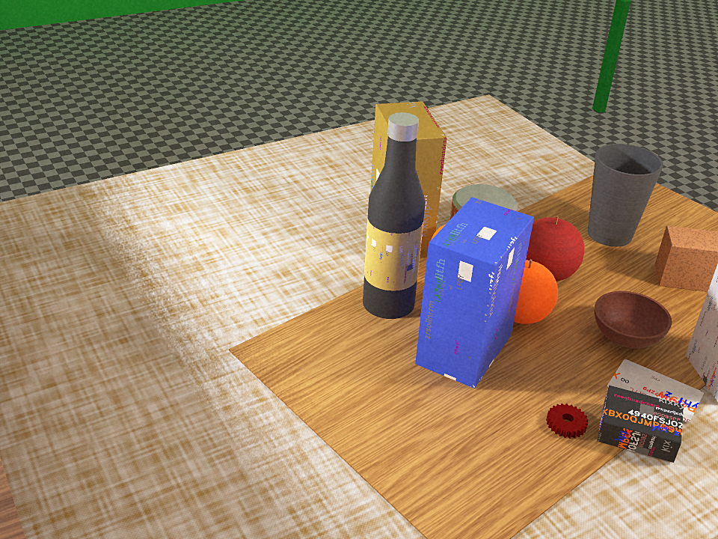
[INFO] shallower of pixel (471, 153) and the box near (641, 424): the box near (641, 424)
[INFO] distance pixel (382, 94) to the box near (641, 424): 108 inches
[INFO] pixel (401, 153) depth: 34 inches
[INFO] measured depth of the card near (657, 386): 35 inches
